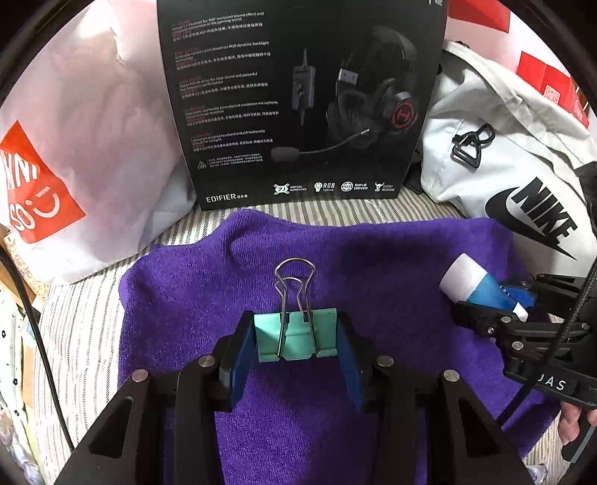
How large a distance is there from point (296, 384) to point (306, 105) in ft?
0.619

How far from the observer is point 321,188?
20.9cm

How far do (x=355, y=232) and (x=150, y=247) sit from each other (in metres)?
0.181

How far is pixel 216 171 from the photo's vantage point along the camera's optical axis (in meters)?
0.177

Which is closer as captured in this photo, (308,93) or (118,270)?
(308,93)

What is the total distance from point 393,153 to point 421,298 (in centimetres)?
13.1

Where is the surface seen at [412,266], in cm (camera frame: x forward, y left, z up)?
(16.5, -9.3, -0.6)

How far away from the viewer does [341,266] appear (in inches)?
6.20

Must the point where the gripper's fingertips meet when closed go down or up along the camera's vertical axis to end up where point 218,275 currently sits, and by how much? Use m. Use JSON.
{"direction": "up", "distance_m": 0.025}

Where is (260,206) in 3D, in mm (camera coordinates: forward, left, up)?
(217, 33, 51)

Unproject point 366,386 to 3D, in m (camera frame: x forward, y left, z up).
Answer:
(0.063, -0.023, -0.041)

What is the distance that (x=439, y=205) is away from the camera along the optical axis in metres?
0.231

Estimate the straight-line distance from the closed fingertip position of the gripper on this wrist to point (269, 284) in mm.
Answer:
32

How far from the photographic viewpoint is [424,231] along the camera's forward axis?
156mm

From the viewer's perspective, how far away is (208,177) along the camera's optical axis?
0.591 feet

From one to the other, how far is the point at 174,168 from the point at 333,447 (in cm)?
23.8

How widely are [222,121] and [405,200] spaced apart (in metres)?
0.203

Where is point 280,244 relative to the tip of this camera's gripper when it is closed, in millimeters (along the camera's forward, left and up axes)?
(14, 9, 44)

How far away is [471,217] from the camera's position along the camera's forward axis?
19.1 cm

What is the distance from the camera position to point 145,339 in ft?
0.373

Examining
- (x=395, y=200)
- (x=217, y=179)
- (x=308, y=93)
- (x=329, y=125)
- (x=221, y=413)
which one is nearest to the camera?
(x=221, y=413)

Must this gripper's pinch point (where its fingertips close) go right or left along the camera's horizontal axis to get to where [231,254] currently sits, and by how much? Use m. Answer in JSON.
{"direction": "left", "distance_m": 0.040}

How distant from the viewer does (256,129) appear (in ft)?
0.500

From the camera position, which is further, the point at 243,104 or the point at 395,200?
the point at 395,200

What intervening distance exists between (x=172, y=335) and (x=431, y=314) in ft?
0.599

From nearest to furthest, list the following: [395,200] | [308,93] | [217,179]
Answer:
[308,93], [217,179], [395,200]
